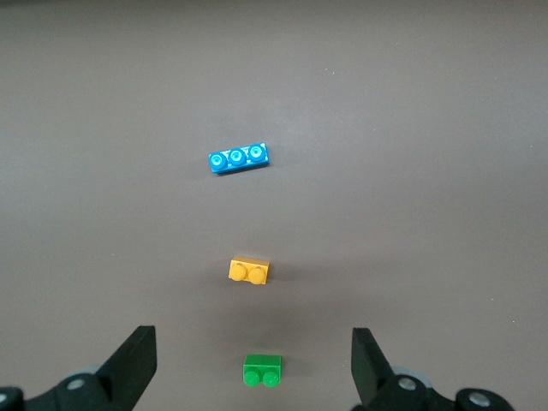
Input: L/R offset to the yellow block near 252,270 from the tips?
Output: Something like 3.0 centimetres to the left.
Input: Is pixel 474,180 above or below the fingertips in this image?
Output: Pixel 474,180 appears above the fingertips in the image.
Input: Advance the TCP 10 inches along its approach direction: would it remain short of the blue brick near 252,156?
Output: yes
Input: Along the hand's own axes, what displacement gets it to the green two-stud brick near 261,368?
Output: Move the gripper 1.6 centimetres to the left, 23.9 centimetres down and 37.1 centimetres forward.
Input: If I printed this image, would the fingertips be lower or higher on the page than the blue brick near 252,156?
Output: In the image, the fingertips appear lower than the blue brick near 252,156.
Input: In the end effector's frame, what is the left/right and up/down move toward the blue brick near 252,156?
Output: To center the blue brick near 252,156 on the tool axis, the gripper moves 3.0 centimetres to the left and 11.4 centimetres up.
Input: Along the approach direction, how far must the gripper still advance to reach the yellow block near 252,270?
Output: 37.0 centimetres or so.
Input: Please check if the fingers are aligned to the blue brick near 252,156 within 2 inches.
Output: no
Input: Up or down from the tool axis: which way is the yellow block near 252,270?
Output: For pointing at the yellow block near 252,270, the required vertical shift in the gripper's frame is down.
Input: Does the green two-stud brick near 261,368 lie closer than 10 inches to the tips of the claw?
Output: no
